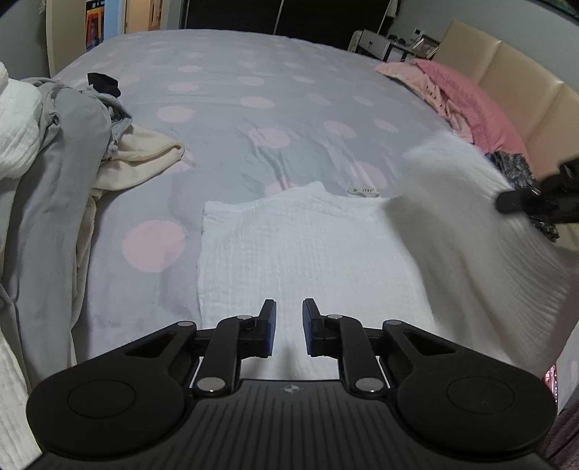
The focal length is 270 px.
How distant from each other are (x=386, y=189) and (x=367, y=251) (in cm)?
17.7

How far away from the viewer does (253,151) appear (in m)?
0.40

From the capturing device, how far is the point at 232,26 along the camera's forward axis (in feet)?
5.29

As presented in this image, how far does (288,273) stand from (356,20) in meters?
2.44

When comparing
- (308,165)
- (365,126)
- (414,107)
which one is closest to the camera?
(308,165)

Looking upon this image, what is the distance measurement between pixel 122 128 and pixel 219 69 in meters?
0.45

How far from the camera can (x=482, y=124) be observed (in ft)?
2.35

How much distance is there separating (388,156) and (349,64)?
76.3cm

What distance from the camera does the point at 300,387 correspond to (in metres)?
0.06

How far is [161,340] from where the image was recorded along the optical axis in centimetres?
8.3

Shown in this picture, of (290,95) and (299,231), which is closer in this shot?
(299,231)

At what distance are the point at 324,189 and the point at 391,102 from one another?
0.61m

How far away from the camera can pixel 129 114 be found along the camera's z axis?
31.6 cm

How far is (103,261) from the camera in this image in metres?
0.23

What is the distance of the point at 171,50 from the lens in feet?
2.27

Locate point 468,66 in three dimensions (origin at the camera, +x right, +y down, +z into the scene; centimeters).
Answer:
(102.9, -102.5, 105.9)

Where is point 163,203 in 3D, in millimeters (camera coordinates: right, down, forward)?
(-157, -48, 301)

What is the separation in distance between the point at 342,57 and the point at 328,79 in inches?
19.56

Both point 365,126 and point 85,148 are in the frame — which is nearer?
point 85,148

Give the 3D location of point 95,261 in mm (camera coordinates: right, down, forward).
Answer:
(-209, 20, 231)

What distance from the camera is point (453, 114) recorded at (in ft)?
2.73

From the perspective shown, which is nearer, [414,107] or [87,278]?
[87,278]

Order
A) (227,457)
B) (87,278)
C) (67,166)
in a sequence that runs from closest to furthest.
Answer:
(227,457)
(67,166)
(87,278)
